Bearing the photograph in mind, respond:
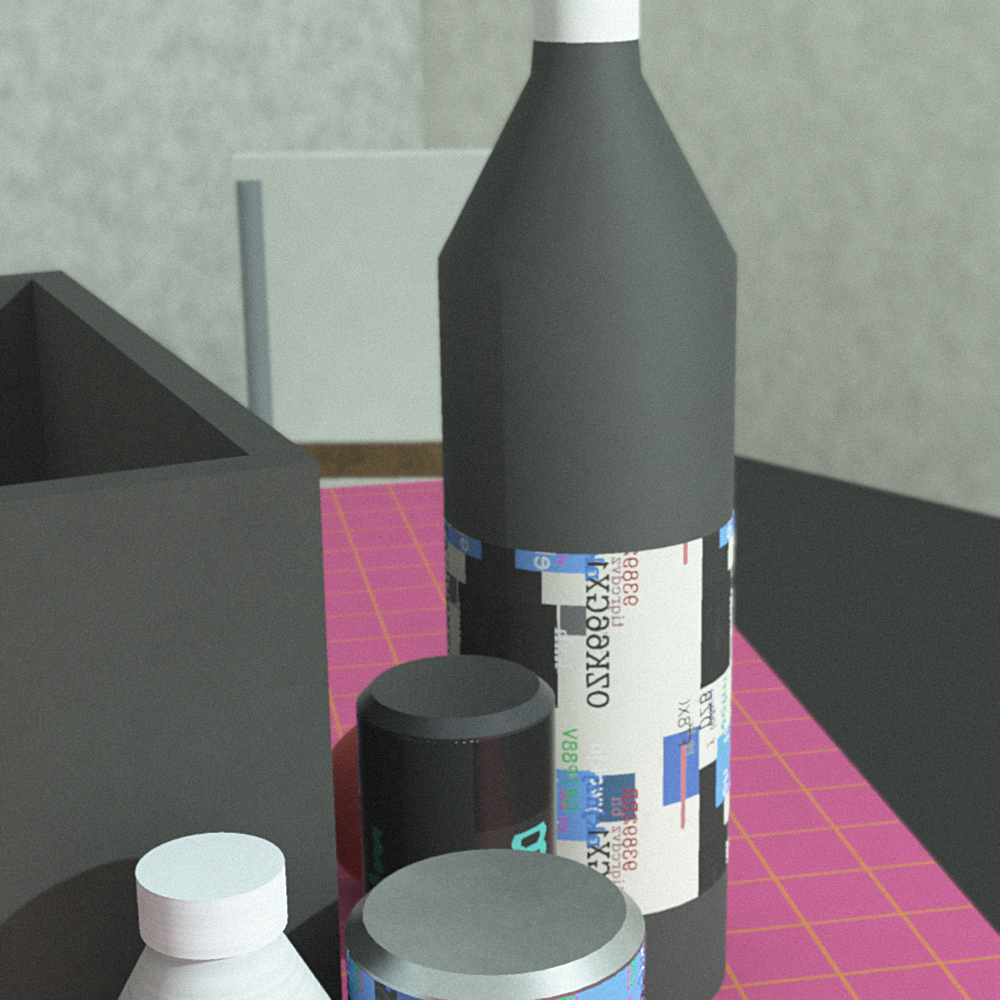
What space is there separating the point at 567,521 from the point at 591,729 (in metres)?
0.064

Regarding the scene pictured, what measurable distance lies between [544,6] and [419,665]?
18.6cm

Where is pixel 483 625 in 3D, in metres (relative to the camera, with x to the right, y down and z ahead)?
(-0.005, 0.037, 0.601)

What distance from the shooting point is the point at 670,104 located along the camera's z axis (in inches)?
164.36

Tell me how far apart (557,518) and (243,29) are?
3.935m

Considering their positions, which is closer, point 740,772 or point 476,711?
point 476,711

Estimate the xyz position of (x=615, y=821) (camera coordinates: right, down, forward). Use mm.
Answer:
(34, 95, 604)

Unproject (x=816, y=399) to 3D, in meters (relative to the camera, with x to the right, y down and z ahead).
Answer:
(0.628, -0.199, 4.058)

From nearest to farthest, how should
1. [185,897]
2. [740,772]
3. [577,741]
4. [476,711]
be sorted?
[185,897], [476,711], [577,741], [740,772]

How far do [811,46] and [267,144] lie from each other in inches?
48.57

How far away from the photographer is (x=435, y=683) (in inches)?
21.43

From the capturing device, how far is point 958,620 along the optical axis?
327.1 centimetres

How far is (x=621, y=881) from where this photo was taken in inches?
24.03

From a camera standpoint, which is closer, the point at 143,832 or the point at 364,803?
the point at 143,832

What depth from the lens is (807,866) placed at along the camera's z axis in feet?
2.396

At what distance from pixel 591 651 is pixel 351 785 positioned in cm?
13.6

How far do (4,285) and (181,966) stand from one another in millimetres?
303

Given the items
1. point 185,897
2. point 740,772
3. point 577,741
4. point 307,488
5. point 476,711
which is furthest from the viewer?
point 740,772

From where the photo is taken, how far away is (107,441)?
577mm

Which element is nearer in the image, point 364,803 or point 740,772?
point 364,803

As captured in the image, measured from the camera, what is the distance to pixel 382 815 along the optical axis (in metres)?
0.534

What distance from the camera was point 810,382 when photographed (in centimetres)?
406.0

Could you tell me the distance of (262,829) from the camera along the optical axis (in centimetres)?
45.4
